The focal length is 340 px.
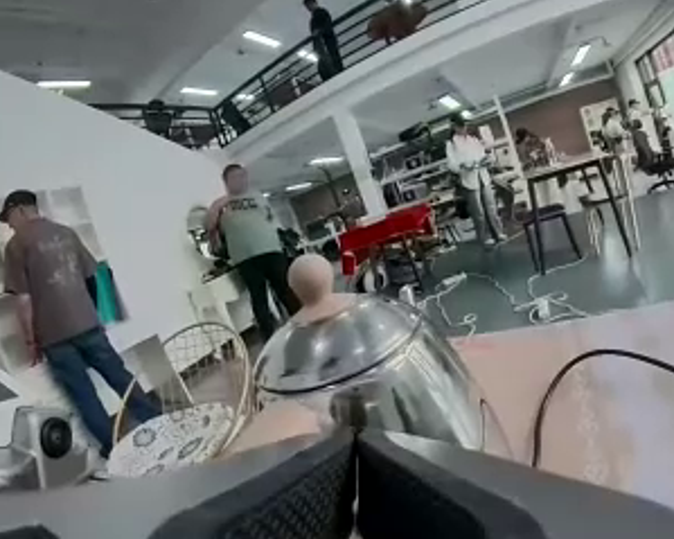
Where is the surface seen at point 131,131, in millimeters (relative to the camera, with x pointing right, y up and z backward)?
(-1979, 1306, -2888)

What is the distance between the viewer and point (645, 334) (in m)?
0.321

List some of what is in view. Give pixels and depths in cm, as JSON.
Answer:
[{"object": "kettle", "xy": [361, 361], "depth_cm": 14.8}]

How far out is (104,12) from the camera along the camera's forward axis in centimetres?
383.8

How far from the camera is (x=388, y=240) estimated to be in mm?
3137

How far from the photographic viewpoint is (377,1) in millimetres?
3884

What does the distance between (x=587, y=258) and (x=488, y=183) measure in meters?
1.334

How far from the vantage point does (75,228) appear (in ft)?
7.232

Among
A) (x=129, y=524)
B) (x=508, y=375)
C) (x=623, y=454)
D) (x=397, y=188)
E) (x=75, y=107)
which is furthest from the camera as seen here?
(x=397, y=188)

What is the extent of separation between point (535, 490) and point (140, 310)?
2955 mm

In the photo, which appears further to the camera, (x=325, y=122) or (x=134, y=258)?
(x=325, y=122)

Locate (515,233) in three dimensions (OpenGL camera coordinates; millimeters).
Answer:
(1891, 382, -3344)

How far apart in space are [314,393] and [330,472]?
5.8 cm

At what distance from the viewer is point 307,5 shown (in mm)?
4328

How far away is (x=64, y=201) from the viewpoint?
7.116 ft

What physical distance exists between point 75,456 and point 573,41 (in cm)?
574.6

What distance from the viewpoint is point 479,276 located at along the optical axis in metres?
2.866

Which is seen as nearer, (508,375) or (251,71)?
(508,375)
